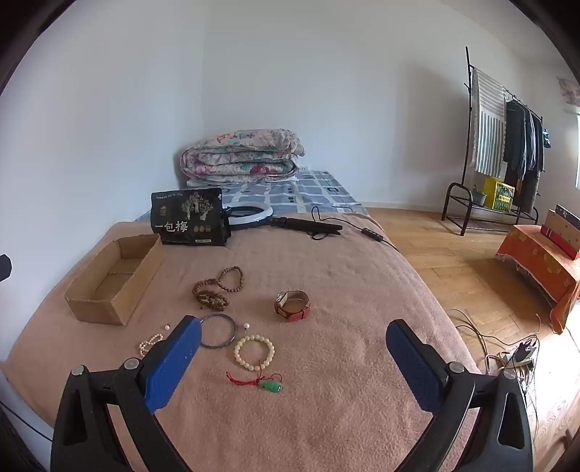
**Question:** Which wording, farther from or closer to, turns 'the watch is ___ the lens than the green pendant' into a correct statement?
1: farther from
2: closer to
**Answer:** 1: farther from

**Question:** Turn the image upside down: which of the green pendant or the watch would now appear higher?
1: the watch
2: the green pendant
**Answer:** 2: the green pendant

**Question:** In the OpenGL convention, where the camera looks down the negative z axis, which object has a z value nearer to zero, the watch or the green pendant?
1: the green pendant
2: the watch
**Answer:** 1: the green pendant

